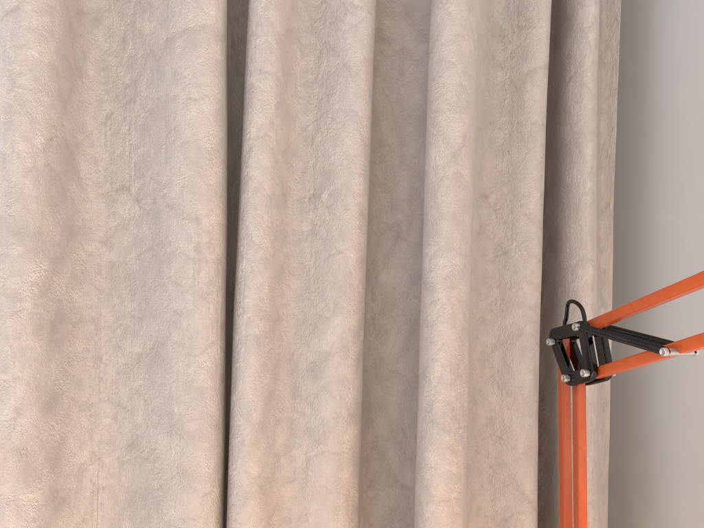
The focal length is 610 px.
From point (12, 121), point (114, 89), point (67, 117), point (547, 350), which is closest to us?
point (12, 121)

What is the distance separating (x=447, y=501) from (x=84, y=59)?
0.54m

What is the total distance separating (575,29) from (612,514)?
22.6 inches

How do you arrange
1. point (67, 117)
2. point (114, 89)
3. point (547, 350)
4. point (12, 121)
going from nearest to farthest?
point (12, 121), point (67, 117), point (114, 89), point (547, 350)

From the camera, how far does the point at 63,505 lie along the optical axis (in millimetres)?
553

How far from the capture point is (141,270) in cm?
58

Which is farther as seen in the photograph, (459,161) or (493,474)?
(493,474)

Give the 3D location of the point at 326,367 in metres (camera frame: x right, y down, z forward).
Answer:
(-0.03, 0.11, 0.61)

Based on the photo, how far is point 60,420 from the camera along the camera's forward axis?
549 millimetres

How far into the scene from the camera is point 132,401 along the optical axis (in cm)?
58

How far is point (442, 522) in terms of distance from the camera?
0.58m

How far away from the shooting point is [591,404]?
2.09ft

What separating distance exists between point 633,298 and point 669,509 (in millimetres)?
232

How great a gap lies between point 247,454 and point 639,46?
2.08 feet

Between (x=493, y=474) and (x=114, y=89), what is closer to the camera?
(x=114, y=89)

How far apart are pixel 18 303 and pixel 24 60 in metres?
0.20

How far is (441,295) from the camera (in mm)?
586

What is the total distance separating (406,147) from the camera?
688 millimetres

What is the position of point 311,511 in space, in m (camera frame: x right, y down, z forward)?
(-0.04, 0.25, 0.61)

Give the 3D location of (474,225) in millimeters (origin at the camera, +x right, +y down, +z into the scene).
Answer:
(131, -39, 651)

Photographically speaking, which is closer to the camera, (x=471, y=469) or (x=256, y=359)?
(x=256, y=359)

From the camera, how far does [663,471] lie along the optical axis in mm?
668

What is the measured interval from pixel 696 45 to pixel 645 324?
0.31m
